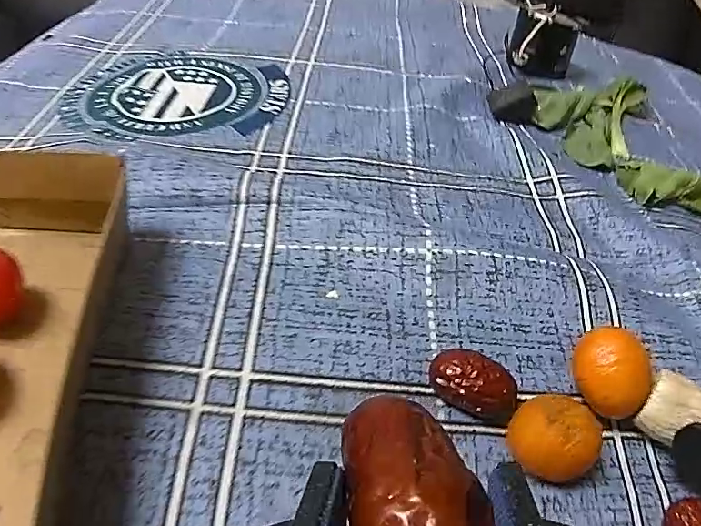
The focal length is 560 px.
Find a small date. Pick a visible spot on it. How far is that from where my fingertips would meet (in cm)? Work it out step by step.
Where the fingertips would meet: pixel (417, 478), depth: about 13.1 cm
Small date: pixel (468, 379), depth: about 19.2 cm
Ahead = object depth - fingertip depth = 19.2 - 13.1 = 6.1 cm
Right of the fingertips: about 1.8 cm
Down from the fingertips: about -1.9 cm
Straight-line distance = sqrt(ahead^2 + right^2 + down^2) = sqrt(6.1^2 + 1.8^2 + (-1.9)^2) = 6.6 cm
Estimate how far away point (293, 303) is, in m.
0.219
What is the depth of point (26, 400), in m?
0.158
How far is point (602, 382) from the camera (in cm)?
19.8
